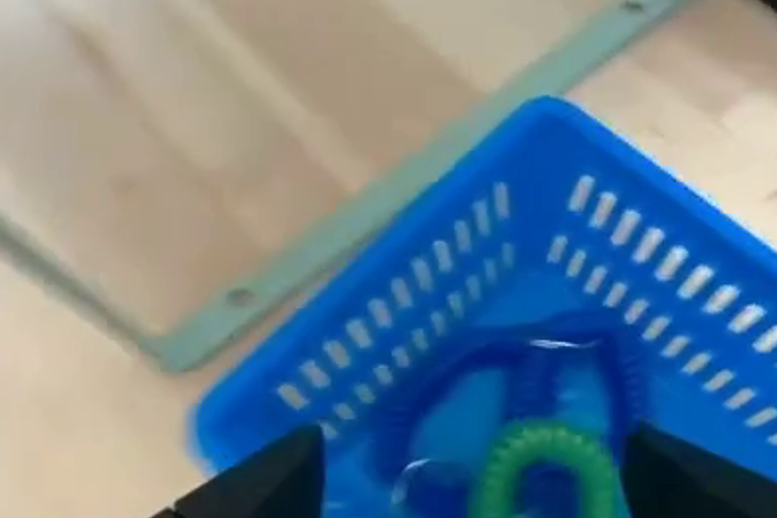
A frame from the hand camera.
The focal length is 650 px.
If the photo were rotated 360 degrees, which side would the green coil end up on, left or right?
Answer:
Right
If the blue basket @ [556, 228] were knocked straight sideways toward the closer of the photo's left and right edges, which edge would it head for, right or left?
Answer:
Right
